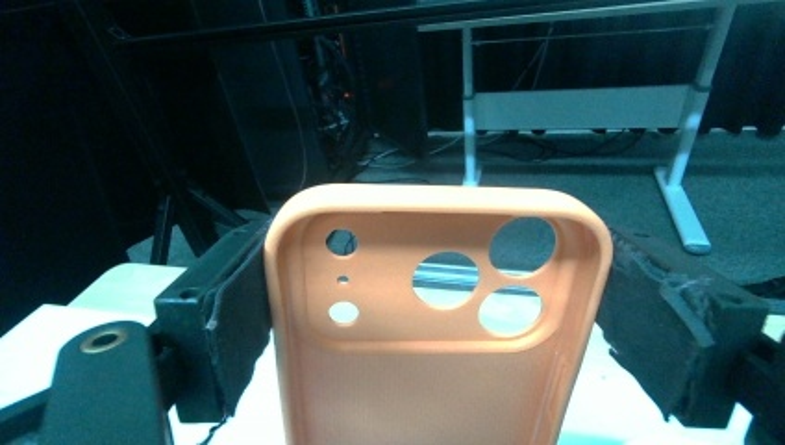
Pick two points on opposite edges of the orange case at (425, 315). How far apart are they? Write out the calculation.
Physical size ≈ 7.0 cm
Edge pixels: (273, 315), (593, 315)
Size in the image = 593 - 273 = 320 px
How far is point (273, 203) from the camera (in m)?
1.649
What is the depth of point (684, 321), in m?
0.066
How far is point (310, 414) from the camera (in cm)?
10.9
